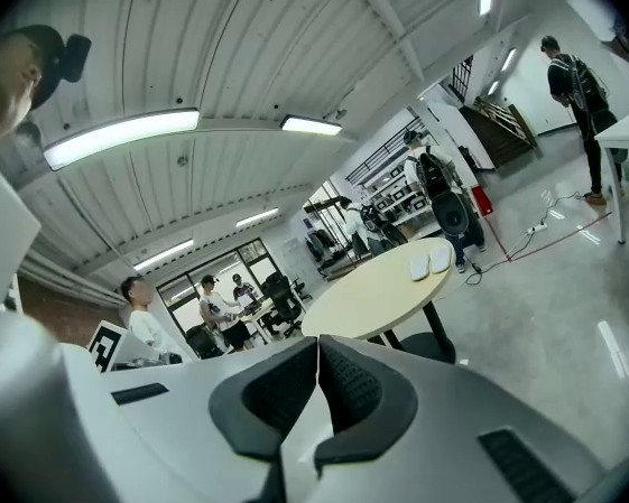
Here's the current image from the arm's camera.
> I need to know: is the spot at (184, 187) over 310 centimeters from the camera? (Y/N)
N.
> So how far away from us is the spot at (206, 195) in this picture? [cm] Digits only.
265.7
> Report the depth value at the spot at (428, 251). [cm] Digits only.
82.2
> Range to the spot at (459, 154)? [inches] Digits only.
92.2
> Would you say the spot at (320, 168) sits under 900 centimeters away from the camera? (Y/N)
Y.
